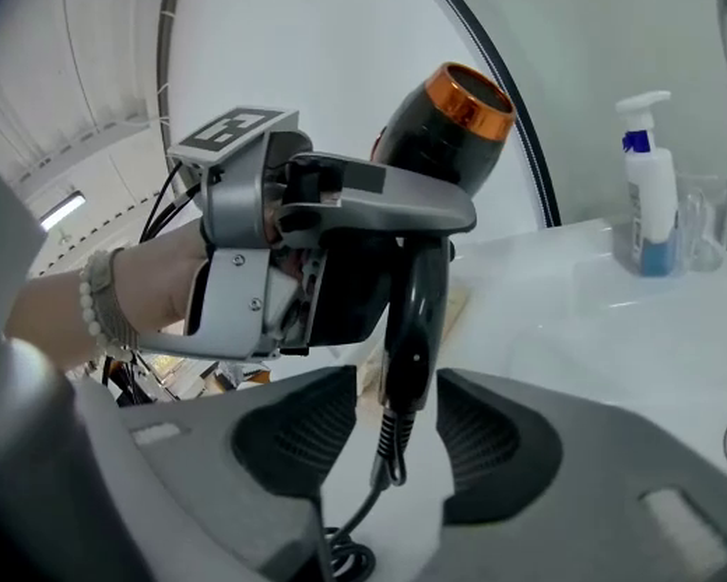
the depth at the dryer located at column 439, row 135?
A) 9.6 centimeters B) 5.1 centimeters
A)

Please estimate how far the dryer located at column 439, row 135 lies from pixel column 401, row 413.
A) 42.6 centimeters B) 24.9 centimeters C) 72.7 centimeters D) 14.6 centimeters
D)

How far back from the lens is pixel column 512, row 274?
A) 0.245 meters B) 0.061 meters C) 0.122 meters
A)

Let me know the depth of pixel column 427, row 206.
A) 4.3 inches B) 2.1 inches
A)

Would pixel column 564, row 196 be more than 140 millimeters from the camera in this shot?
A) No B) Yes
B)

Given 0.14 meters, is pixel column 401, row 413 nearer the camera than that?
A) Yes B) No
A)

